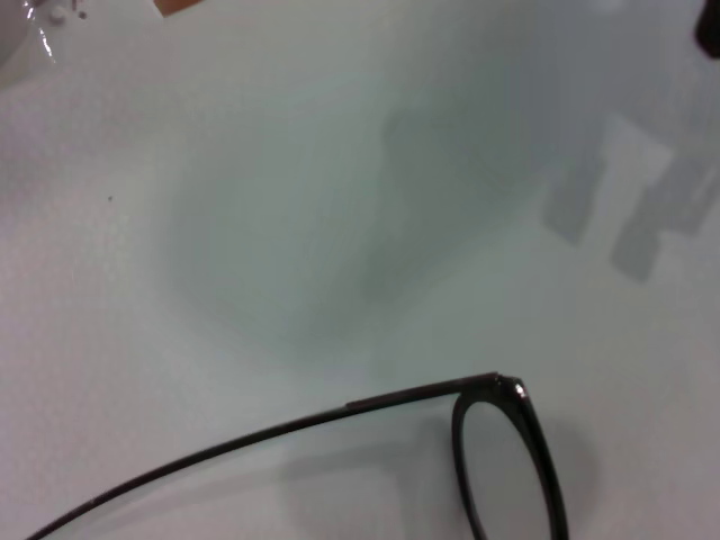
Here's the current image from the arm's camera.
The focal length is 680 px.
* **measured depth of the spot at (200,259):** 22 cm
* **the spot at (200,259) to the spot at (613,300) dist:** 14 cm
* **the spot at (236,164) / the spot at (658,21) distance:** 17 cm
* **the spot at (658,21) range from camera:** 26 cm
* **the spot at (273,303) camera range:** 22 cm
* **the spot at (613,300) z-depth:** 24 cm
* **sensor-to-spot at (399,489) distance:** 22 cm
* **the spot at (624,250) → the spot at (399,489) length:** 11 cm
